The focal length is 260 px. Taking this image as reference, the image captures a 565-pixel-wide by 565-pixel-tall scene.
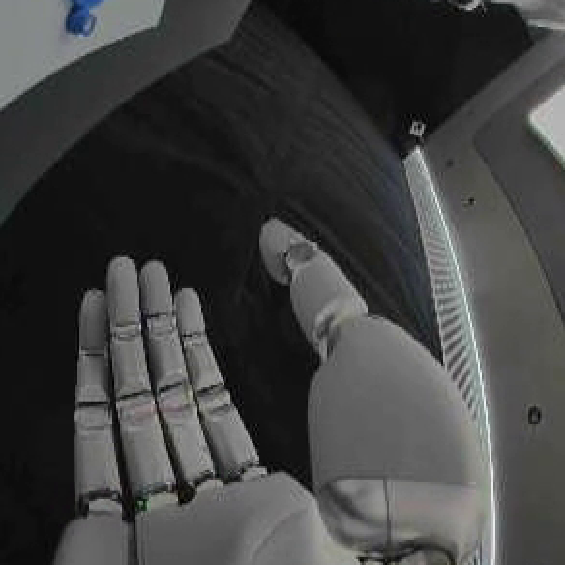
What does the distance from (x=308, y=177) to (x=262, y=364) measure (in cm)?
79.8

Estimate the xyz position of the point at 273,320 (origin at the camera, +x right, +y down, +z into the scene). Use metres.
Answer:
(-0.024, 0.081, 0.704)

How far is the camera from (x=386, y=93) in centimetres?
267.3

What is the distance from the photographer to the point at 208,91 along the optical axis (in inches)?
38.43

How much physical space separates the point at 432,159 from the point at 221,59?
2523mm

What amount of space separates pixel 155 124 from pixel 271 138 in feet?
1.745

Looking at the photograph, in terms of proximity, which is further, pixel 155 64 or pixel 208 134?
pixel 208 134

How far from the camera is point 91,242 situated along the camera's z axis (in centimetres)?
47.7

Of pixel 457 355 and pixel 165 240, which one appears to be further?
pixel 457 355

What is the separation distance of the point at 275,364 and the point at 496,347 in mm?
1440

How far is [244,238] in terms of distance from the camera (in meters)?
0.763

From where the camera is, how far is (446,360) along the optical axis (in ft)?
4.649

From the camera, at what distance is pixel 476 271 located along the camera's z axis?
5.279ft

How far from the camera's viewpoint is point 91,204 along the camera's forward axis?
1.669 feet

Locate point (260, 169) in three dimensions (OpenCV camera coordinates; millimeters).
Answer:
(-81, -345, 961)

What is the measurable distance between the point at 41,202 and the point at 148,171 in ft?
0.945

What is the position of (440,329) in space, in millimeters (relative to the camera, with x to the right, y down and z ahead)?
(1067, 227, 1573)

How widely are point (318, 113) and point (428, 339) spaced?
4.388 ft

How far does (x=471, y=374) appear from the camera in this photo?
128.5 centimetres

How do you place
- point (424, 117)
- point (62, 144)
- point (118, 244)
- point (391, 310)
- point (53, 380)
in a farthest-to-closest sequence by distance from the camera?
point (424, 117)
point (391, 310)
point (118, 244)
point (53, 380)
point (62, 144)

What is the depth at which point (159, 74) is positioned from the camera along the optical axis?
0.389 meters

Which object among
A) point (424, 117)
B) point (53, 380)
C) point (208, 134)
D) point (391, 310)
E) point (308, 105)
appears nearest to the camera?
point (53, 380)
